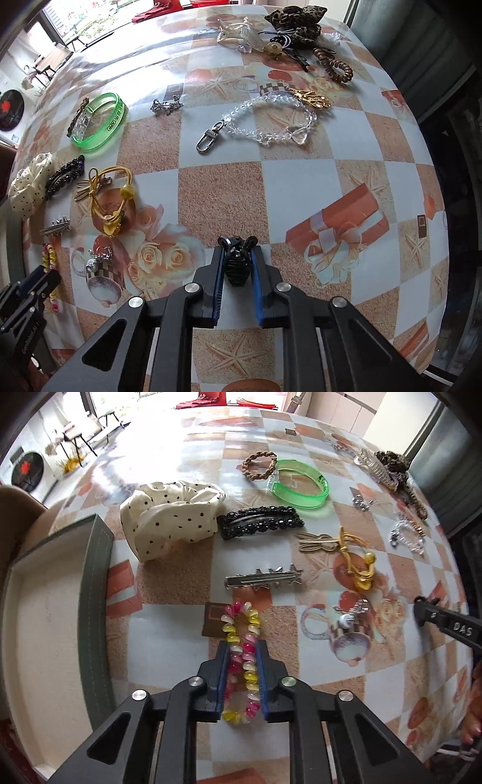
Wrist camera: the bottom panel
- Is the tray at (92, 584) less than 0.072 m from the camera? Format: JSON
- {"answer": false}
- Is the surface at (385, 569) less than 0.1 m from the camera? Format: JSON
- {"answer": false}
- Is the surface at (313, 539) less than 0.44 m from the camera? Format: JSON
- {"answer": true}
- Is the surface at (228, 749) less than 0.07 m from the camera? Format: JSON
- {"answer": false}
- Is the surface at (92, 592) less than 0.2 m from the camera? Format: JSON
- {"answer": true}
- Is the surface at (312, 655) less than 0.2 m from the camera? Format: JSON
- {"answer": true}
